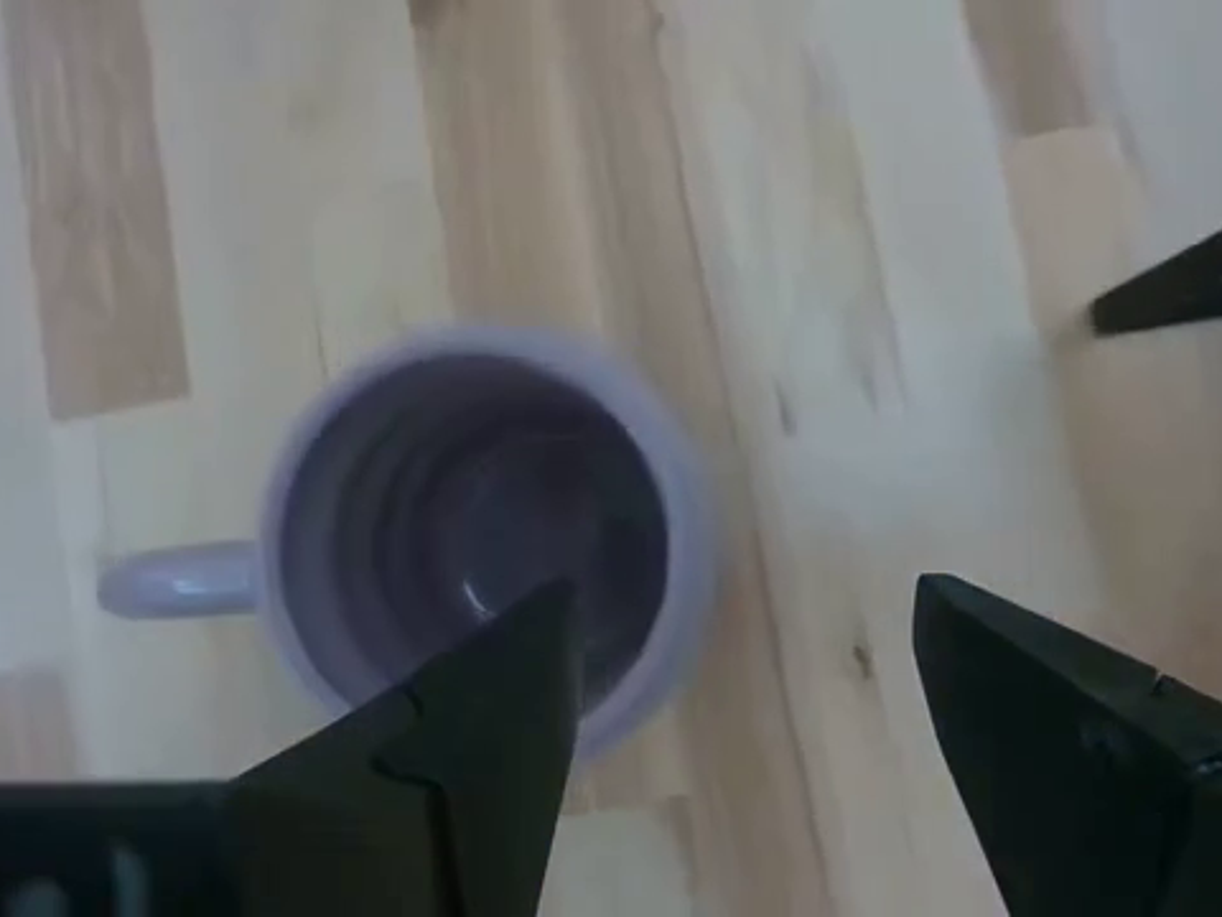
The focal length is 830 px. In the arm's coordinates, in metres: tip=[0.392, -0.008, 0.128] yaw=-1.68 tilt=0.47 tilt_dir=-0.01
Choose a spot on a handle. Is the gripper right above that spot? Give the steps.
Handle: at (194, 582)
Where the gripper would land: (728, 575)
Offset right in the image: about -0.105 m
Offset up in the image: about 0.001 m
Image right, in the arm's axes = (cos(yaw), sin(yaw)) = (cos(-1.68), sin(-1.68)) = (-0.109, -0.994)
Image up, in the arm's axes = (-sin(yaw), cos(yaw)) = (0.994, -0.109)
Move = offset right * image right + offset up * image up = -0.105 * (-0.109, -0.994) + 0.001 * (0.994, -0.109) = (0.012, 0.104) m
Target = tip + move = (0.392, -0.008) + (0.012, 0.104) = (0.404, 0.096) m
Length of the move = sqrt(0.012^2 + 0.104^2) = 0.105 m
Lined up (within 0.02 m)? 0.105 >= 0.02, so no
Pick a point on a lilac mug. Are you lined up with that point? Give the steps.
Lilac mug: at (533, 497)
Where the gripper would land: (728, 575)
Offset right in the image: about -0.057 m
Offset up in the image: about 0.022 m
Image right, in the arm's axes = (cos(yaw), sin(yaw)) = (cos(-1.68), sin(-1.68)) = (-0.109, -0.994)
Image up, in the arm's axes = (-sin(yaw), cos(yaw)) = (0.994, -0.109)
Move = offset right * image right + offset up * image up = -0.057 * (-0.109, -0.994) + 0.022 * (0.994, -0.109) = (0.028, 0.054) m
Target = tip + move = (0.392, -0.008) + (0.028, 0.054) = (0.420, 0.046) m
Length of the move = sqrt(0.028^2 + 0.054^2) = 0.061 m
Lined up (within 0.02 m)? 0.061 >= 0.02, so no
